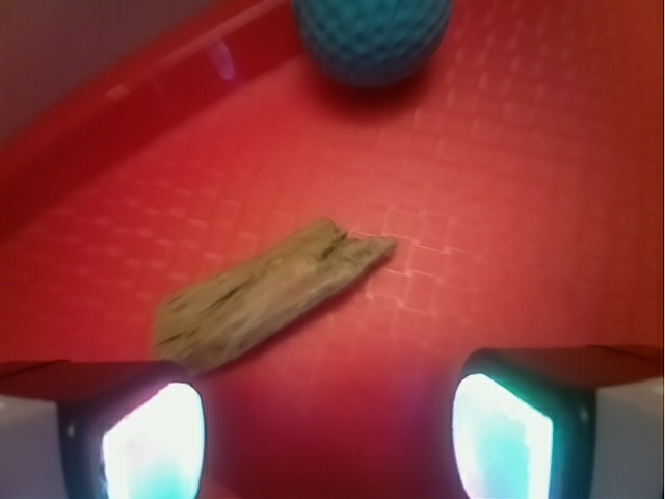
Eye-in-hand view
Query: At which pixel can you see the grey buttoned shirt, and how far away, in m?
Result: I don't see any grey buttoned shirt in this image.
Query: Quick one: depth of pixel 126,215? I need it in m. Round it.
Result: 0.11 m.
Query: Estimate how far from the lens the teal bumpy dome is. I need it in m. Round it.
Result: Estimated at 0.08 m.
